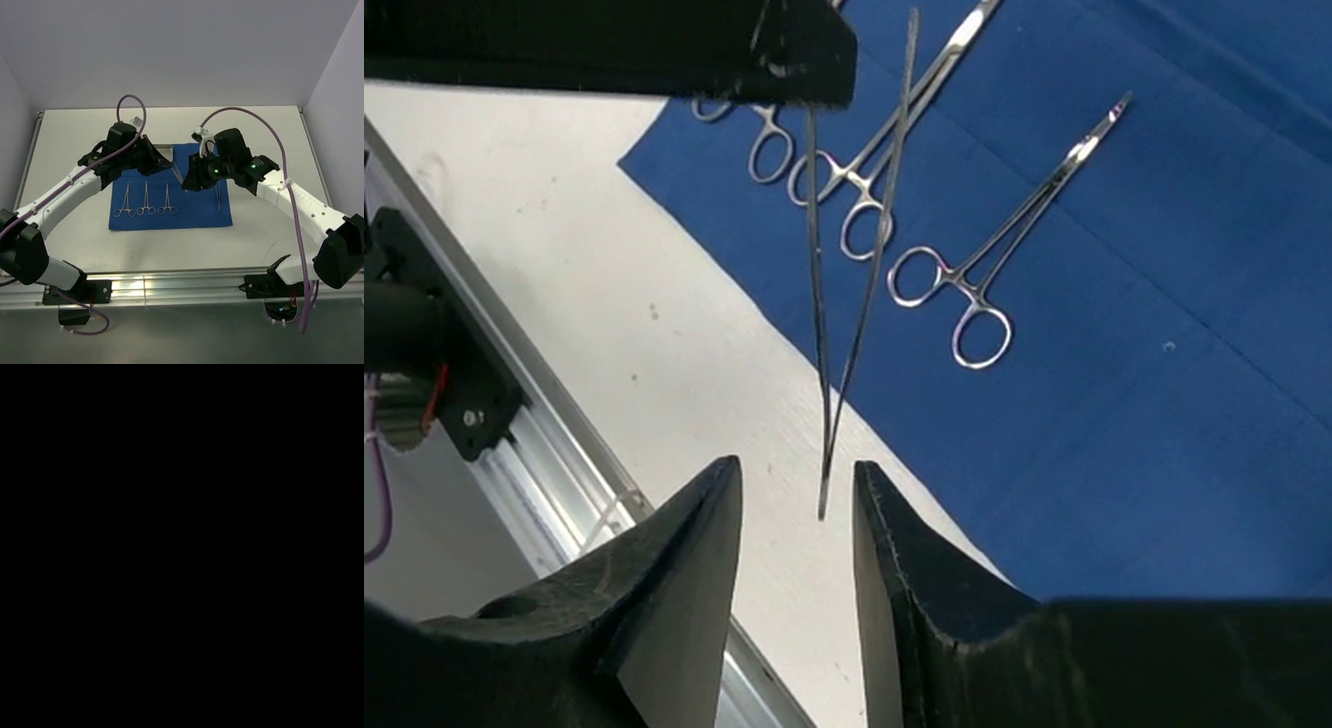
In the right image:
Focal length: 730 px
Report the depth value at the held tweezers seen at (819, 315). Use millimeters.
about 357mm
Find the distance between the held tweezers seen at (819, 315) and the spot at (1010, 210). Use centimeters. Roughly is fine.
about 10cm
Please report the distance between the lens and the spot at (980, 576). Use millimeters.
about 87mm
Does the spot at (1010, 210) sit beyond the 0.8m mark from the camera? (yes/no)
no
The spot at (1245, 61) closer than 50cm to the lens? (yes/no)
yes
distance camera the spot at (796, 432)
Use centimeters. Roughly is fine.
about 37cm
